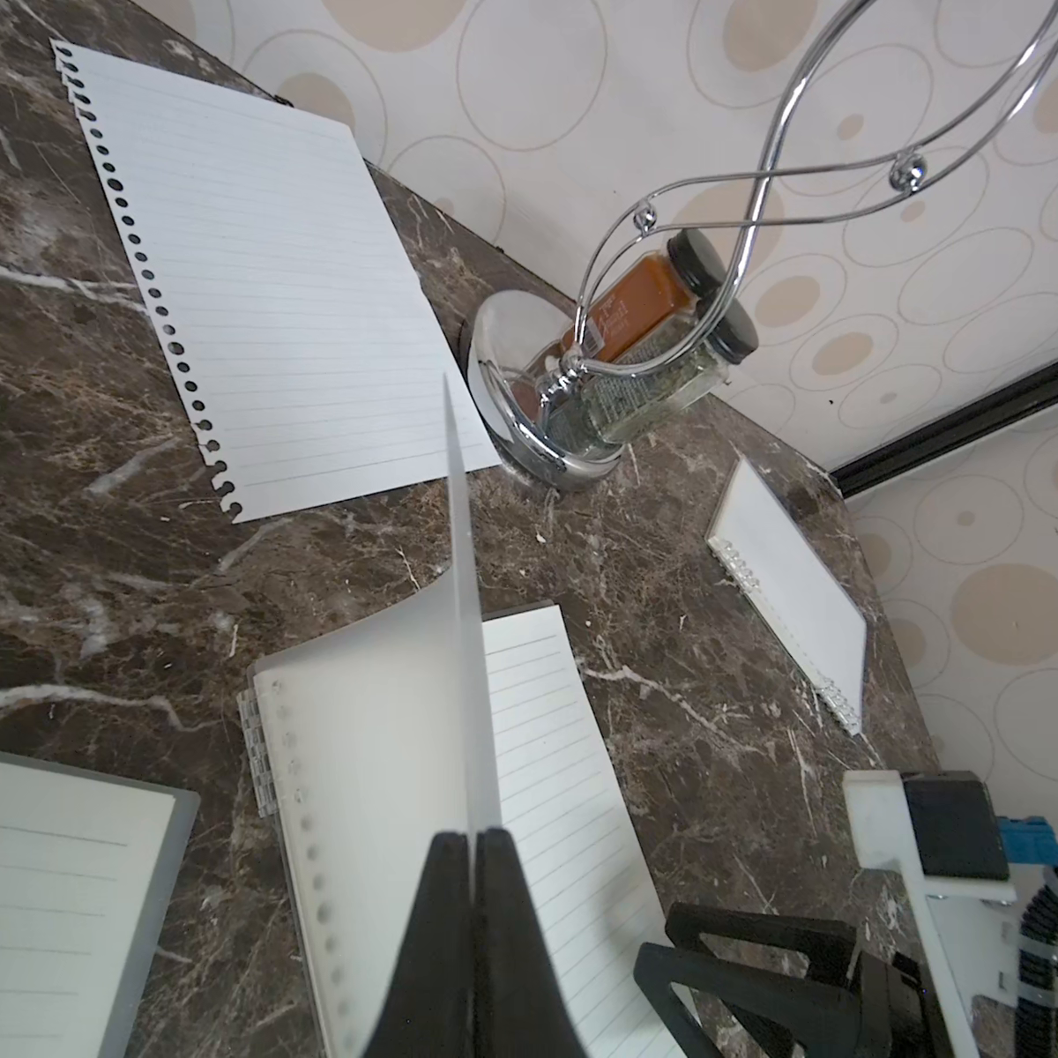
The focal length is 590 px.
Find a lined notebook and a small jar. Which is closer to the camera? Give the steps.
Lined notebook: at (299, 332), depth ≈ 31.6 cm
Small jar: at (616, 406), depth ≈ 39.4 cm
Comparison: 31.6 < 39.4
Closer to the camera: lined notebook
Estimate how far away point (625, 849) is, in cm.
30.9
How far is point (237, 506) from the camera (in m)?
0.257
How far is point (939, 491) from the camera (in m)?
0.731
